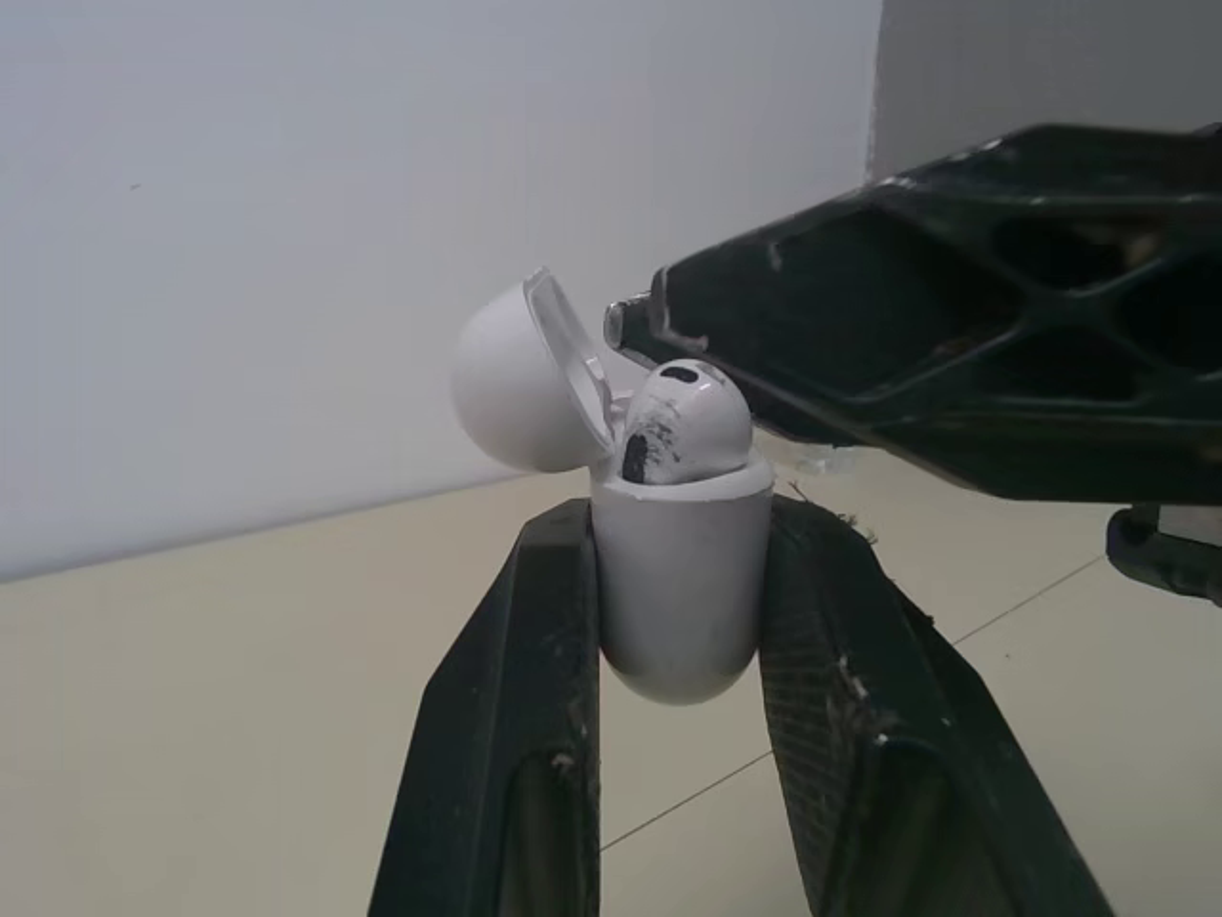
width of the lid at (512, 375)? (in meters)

About 0.016 m, judging by the image.

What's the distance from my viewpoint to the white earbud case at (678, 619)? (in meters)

That's 0.079 m.

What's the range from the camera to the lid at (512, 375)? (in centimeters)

I'd estimate 7.3 cm.

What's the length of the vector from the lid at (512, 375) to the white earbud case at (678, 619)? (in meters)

About 0.031 m, straight-line.

